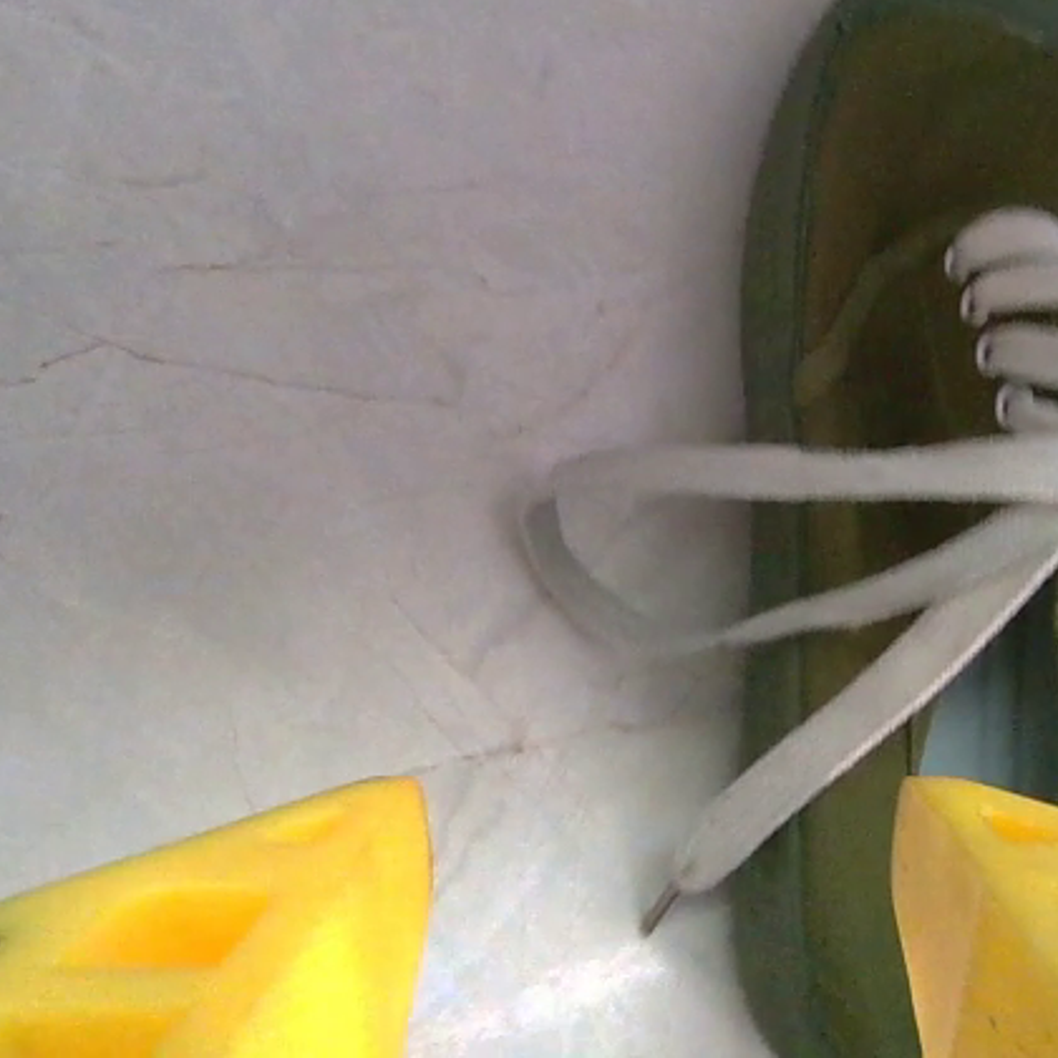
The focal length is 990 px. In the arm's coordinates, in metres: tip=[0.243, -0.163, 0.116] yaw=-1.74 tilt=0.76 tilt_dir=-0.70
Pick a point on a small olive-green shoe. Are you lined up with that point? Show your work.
Small olive-green shoe: at (948, 180)
Where the gripper would land if lowered straight down: (427, 738)
Offset right in the image: about 0.097 m
Offset up in the image: about 0.111 m
Image right, in the arm's axes = (cos(yaw), sin(yaw)) = (cos(-1.74), sin(-1.74)) = (-0.168, -0.986)
Image up, in the arm's axes = (-sin(yaw), cos(yaw)) = (0.986, -0.168)
Move = offset right * image right + offset up * image up = 0.097 * (-0.168, -0.986) + 0.111 * (0.986, -0.168) = (0.093, -0.114) m
Target = tip + move = (0.243, -0.163) + (0.093, -0.114) = (0.336, -0.277) m
Length of the move = sqrt(0.093^2 + (-0.114)^2) = 0.147 m
Lined up (within 0.02 m)? 0.147 >= 0.02, so no
